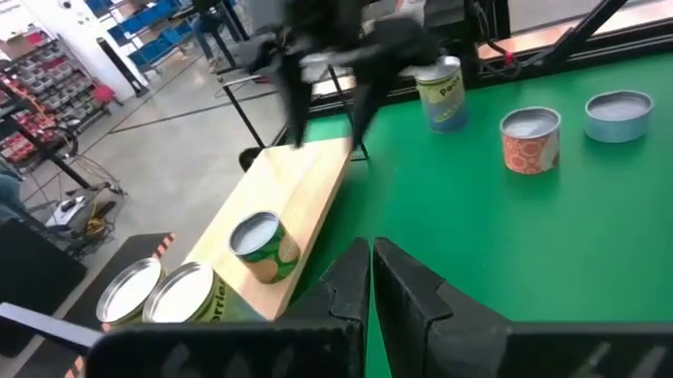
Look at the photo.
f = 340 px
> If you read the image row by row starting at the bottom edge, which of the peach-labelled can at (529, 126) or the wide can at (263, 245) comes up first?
the wide can
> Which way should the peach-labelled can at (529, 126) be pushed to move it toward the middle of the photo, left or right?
left
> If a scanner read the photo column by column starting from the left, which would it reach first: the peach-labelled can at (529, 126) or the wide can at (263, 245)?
the wide can
